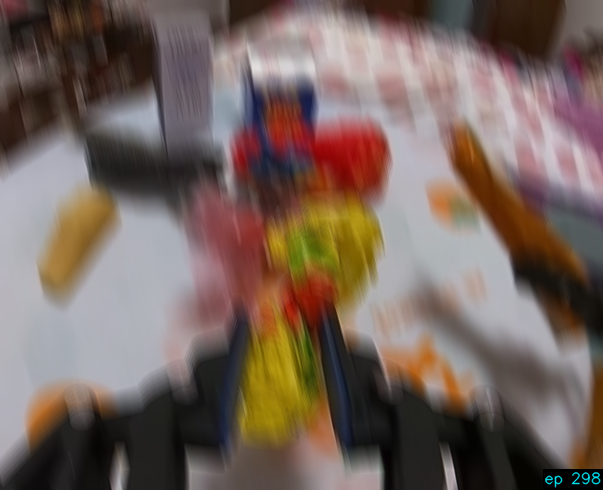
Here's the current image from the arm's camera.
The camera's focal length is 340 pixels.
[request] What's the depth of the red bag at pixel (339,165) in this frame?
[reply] 265 mm
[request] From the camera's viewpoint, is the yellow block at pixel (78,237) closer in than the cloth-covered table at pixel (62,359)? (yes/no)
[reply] No
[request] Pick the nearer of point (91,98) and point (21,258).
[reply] Point (21,258)
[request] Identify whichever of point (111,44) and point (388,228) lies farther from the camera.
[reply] Point (111,44)
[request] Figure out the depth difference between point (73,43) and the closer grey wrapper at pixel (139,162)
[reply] 1084 mm
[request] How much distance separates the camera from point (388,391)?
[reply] 74 mm
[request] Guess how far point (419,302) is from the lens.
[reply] 226 mm
